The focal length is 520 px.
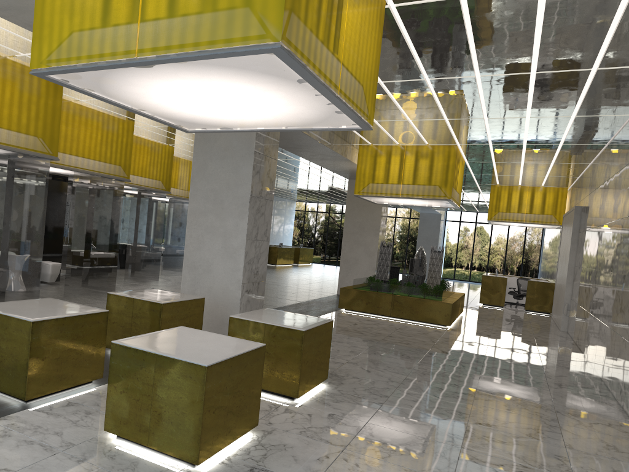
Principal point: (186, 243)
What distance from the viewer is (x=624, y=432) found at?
8.14 metres

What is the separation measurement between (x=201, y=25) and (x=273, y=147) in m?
8.08

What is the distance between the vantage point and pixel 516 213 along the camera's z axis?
25017 mm

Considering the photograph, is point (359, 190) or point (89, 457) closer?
point (89, 457)

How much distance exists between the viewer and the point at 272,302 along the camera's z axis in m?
19.4

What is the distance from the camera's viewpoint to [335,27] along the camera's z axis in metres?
5.55

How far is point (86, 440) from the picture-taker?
6.03 metres

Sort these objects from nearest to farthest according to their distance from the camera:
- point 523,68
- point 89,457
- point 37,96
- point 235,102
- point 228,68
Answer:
point 228,68 < point 89,457 < point 235,102 < point 523,68 < point 37,96

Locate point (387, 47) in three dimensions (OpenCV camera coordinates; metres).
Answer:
(3.42, -3.34, 8.90)

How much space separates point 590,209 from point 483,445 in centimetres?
1347

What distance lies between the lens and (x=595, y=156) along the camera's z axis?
645 inches

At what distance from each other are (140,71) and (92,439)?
13.7 feet

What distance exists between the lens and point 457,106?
1220cm

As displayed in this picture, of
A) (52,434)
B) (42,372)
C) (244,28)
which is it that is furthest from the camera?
(42,372)

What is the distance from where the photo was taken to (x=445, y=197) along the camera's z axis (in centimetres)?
1685

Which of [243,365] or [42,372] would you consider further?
[42,372]

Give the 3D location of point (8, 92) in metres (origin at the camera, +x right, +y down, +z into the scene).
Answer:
(-3.93, -3.34, 11.56)

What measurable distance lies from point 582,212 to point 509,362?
9.40 m

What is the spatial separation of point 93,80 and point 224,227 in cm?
650

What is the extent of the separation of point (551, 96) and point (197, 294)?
8587 millimetres

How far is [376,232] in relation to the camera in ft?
77.5

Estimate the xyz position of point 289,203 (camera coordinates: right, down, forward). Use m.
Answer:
(9.92, -3.95, 50.64)

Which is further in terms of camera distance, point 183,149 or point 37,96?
point 183,149
